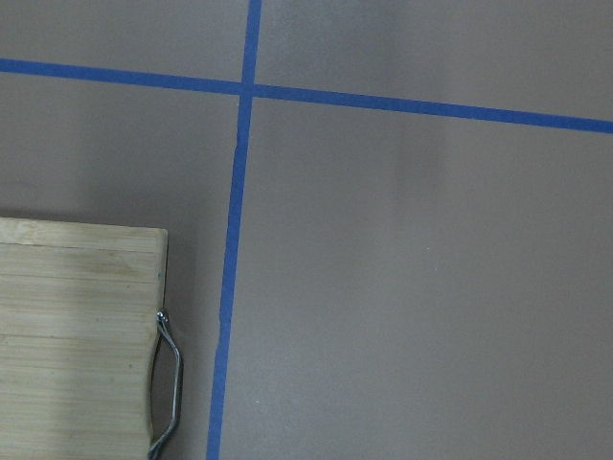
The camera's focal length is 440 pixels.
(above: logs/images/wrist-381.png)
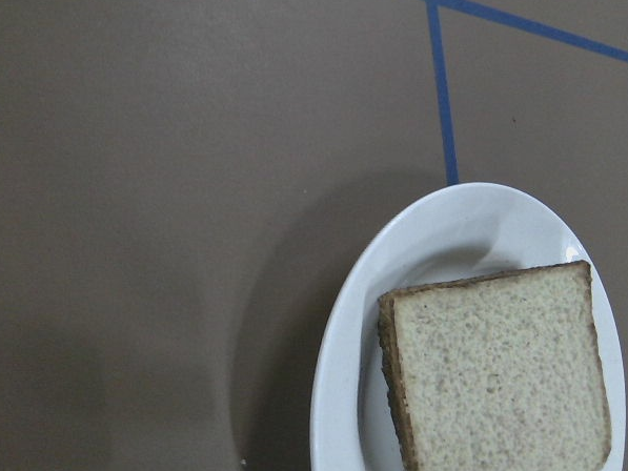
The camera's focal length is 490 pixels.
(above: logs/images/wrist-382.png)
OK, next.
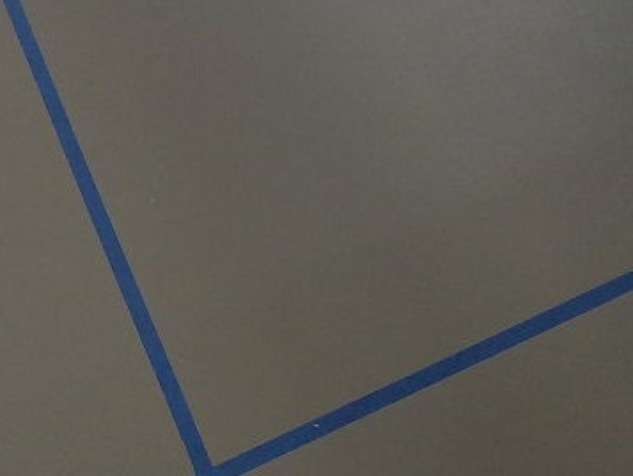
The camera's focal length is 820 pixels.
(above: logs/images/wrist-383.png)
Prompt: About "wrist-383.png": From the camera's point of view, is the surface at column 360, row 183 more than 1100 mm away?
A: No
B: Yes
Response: A

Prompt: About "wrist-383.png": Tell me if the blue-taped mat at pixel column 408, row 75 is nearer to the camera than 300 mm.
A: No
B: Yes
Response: A

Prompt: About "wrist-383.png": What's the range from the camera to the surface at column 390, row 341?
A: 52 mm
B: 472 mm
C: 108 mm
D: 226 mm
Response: B

